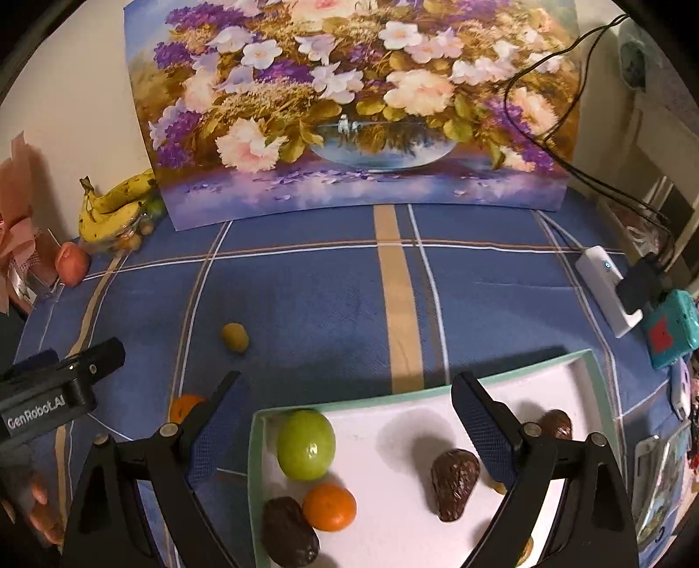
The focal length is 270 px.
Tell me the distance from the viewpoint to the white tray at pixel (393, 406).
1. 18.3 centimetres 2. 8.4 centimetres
1
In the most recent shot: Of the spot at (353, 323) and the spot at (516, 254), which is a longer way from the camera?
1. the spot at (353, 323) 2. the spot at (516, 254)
2
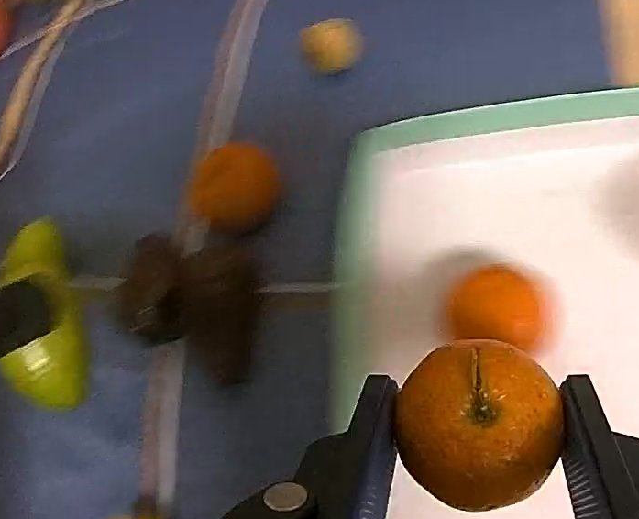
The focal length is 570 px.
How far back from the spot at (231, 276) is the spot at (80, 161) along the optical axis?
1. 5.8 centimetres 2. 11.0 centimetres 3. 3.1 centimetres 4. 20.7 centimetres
2
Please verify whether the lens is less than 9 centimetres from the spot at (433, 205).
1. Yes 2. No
2
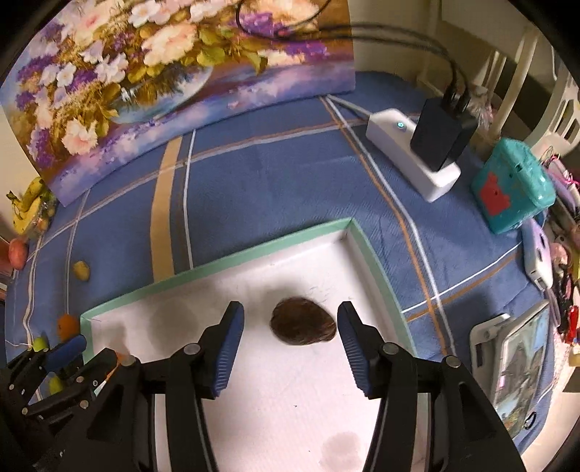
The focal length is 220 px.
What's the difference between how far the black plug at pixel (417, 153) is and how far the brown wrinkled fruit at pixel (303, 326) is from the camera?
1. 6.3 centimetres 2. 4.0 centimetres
2
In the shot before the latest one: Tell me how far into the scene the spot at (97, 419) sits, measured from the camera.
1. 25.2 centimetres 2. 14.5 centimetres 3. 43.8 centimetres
1
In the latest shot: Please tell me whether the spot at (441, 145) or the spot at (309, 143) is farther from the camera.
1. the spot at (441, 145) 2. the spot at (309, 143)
2
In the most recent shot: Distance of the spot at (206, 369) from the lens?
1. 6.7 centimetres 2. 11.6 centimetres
1
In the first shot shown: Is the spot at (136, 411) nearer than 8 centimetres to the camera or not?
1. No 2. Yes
1
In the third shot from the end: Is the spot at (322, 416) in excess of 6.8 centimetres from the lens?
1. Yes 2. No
1
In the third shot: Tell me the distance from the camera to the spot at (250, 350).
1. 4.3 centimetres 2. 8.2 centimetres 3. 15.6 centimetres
3
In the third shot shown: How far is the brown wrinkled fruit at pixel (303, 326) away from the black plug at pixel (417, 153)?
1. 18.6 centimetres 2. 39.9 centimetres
1
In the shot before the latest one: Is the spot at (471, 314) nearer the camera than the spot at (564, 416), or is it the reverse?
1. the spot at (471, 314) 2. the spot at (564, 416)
2
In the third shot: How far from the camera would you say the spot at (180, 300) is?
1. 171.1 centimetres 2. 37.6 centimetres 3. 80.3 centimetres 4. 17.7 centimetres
4
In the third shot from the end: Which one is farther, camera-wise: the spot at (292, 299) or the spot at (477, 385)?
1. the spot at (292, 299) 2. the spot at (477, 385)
1
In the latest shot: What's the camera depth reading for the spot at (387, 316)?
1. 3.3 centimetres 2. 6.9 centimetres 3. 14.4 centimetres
3
